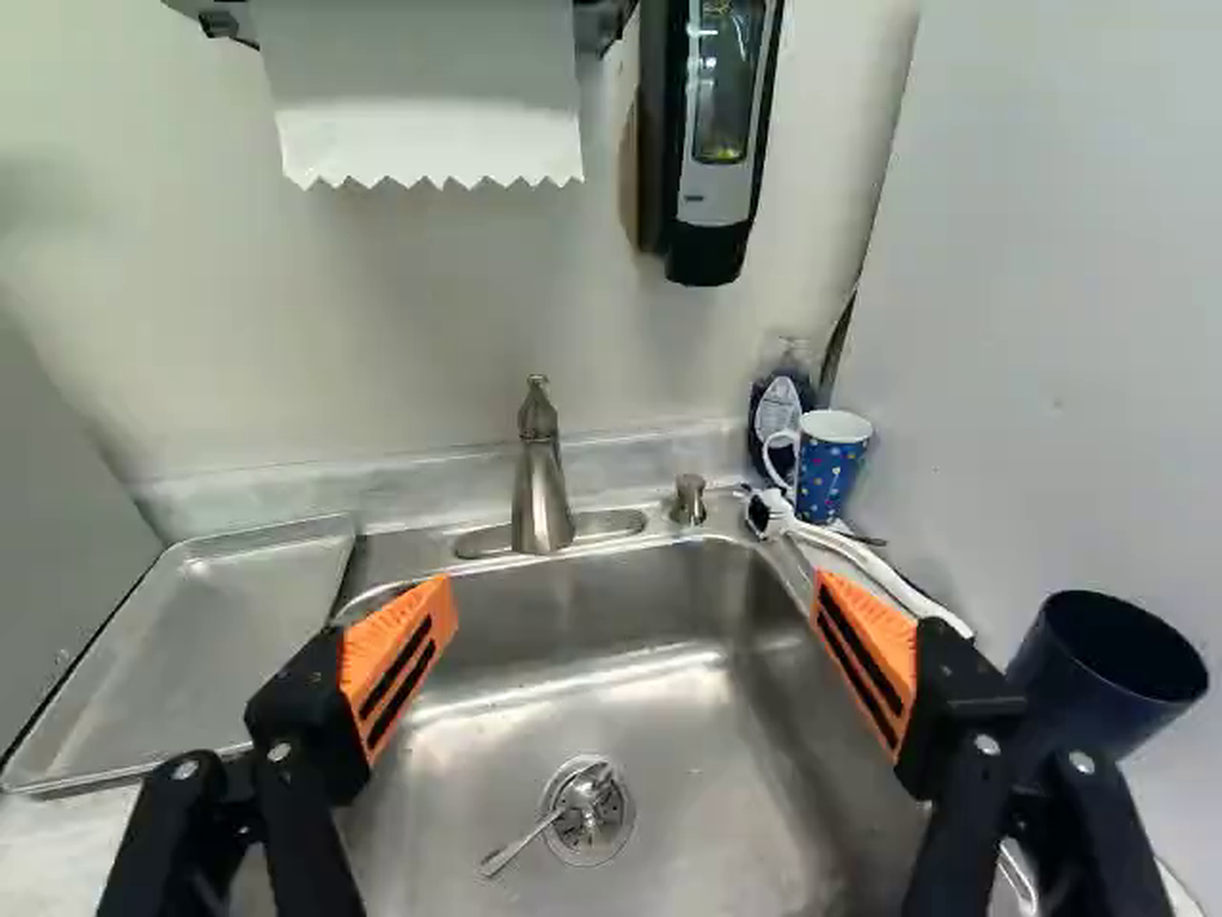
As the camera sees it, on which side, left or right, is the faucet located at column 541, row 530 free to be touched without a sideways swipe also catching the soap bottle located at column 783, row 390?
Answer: left
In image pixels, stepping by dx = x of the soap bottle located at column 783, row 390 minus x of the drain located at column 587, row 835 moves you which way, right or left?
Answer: right
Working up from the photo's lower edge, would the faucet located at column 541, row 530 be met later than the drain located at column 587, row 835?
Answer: yes
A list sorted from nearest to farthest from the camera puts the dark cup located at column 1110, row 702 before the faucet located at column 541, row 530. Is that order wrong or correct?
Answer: correct
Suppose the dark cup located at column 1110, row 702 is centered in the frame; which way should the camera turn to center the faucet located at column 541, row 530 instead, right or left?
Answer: left
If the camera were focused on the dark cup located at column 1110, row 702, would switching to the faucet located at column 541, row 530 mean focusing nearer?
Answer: no
